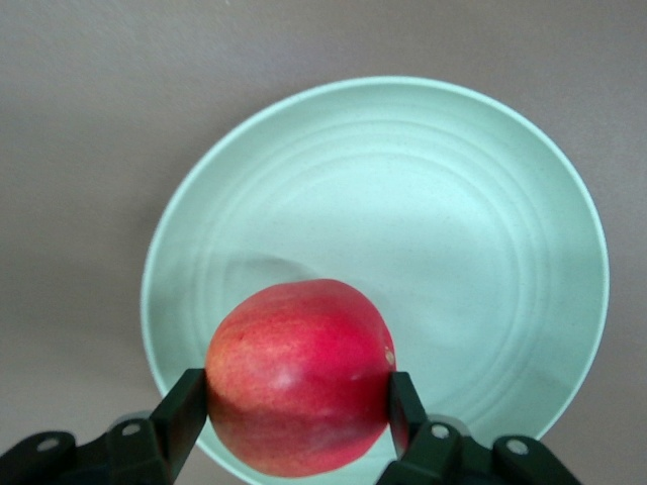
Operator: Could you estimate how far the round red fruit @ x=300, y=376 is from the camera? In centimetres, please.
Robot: 13.0
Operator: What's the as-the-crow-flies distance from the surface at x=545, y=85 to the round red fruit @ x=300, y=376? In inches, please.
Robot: 7.2
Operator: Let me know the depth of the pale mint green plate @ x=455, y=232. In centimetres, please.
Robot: 20.3
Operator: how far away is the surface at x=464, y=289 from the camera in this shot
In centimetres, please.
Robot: 21.1
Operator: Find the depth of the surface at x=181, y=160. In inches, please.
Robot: 7.6
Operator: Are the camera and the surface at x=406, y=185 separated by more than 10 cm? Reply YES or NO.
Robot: YES
